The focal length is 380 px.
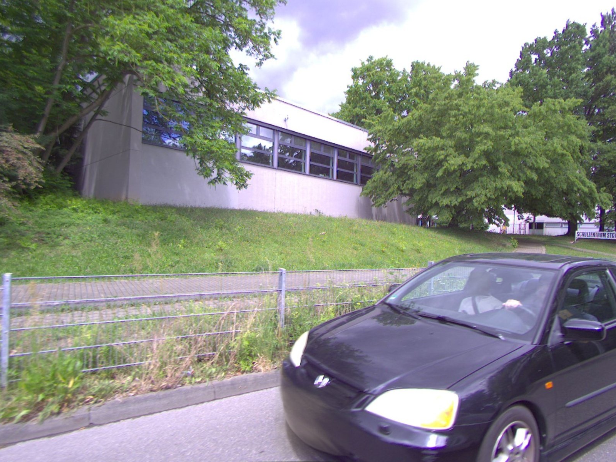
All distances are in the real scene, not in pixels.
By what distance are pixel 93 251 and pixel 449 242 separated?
17283 mm

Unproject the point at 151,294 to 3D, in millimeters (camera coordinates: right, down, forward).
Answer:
(-2962, 1149, 7097)

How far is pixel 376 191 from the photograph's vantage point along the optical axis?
3024cm

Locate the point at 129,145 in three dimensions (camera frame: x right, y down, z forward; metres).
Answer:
(-8.89, -4.09, 18.65)

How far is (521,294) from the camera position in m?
4.07

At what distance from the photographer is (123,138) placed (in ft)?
62.7

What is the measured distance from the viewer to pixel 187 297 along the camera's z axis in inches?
288

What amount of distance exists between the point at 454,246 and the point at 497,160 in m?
5.89

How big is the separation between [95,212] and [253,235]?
5.54 m

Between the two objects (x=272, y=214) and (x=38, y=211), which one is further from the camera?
(x=272, y=214)

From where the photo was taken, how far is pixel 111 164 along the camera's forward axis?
795 inches

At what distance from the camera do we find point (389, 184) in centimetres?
2717

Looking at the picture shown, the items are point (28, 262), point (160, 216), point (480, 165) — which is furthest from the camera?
point (480, 165)

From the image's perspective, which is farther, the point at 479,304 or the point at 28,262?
the point at 28,262

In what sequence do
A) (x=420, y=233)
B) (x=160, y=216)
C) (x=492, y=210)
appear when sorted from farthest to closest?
(x=492, y=210)
(x=420, y=233)
(x=160, y=216)

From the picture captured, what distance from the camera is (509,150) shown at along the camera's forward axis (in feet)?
77.2

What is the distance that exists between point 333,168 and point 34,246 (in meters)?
22.7

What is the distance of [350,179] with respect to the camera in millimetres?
31276

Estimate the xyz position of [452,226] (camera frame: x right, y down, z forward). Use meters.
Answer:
(10.01, -0.29, 26.49)

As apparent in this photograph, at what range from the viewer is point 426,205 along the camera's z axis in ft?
81.0

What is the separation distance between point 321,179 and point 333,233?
1312 cm

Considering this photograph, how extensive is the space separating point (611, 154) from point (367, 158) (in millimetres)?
18737
